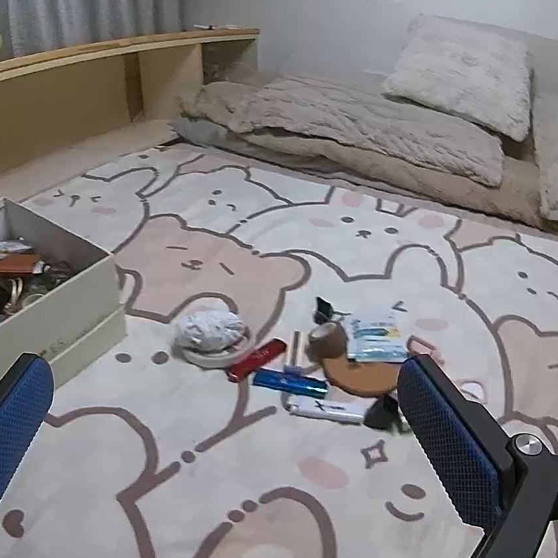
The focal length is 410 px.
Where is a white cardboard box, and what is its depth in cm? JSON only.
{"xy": [79, 321], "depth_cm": 41.0}
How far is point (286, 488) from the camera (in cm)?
30.1
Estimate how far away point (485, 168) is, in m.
0.743
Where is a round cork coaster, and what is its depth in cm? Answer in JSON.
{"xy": [361, 380], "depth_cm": 40.0}
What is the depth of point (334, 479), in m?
0.305
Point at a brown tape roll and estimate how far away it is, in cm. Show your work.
Pixel: (328, 341)
Opposite edges: (307, 345), (346, 336)
Apparent size = √((346 - 307)² + (345 - 336)²) = 40 px
Real size ≈ 4.5 cm
Depth = focal length × real size / apparent size = 410 × 4.5 / 40 = 46.1 cm
